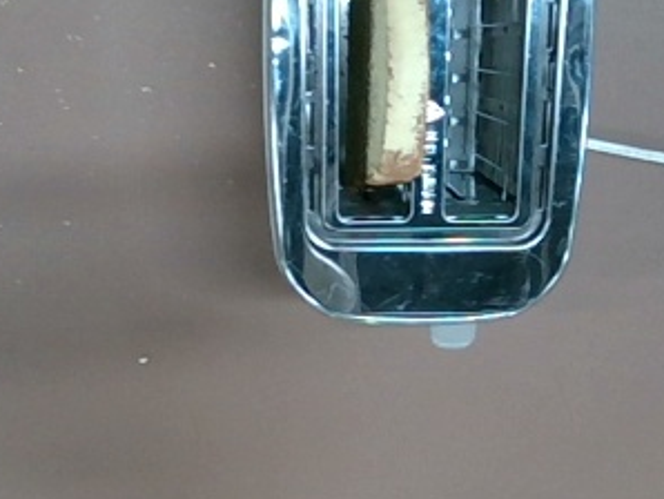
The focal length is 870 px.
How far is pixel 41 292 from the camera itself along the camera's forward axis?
0.611m

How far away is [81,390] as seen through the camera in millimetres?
629

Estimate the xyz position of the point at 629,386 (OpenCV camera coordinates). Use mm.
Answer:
(219, 101, 644)

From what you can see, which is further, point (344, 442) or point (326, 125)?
point (344, 442)

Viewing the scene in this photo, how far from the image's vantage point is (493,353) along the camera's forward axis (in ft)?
2.080

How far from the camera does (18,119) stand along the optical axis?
0.582 meters

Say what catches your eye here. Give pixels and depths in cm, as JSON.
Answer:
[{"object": "toaster", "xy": [433, 281], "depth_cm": 43.2}]

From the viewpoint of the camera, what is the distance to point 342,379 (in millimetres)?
635

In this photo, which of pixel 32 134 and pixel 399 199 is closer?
pixel 399 199

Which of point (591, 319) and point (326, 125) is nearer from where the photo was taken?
point (326, 125)

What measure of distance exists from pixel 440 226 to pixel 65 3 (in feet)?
1.008

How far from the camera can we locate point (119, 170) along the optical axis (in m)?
0.592

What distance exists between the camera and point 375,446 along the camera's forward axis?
0.648 metres

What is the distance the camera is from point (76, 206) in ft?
1.960

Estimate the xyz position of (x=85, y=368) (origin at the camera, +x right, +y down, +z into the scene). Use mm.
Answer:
(-182, 88, 626)

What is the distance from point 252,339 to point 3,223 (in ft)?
0.640

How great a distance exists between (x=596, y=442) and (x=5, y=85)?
497 millimetres

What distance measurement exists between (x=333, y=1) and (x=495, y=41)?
0.104 metres
